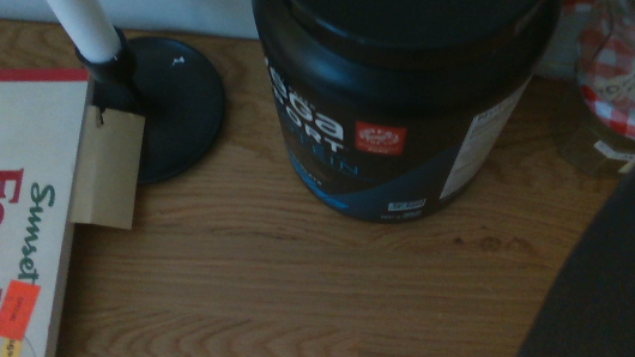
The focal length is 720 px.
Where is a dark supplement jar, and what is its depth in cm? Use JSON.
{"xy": [411, 26], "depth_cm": 23.0}
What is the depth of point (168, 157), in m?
0.467
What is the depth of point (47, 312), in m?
0.413
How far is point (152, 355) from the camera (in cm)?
42.9
